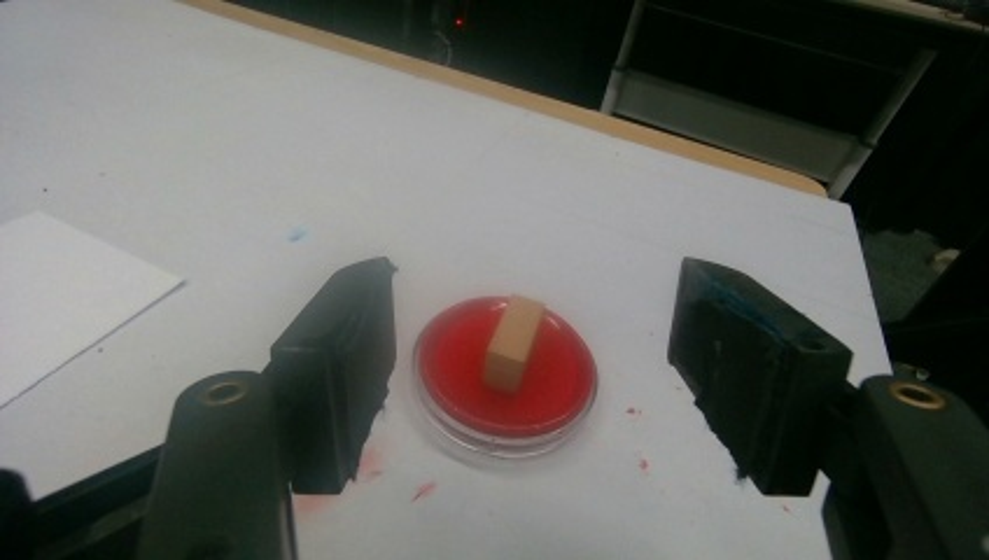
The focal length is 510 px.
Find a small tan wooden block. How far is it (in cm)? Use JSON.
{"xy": [514, 341], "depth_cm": 19.5}
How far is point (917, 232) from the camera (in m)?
1.771
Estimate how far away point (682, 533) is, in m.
0.188
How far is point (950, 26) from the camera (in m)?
1.321
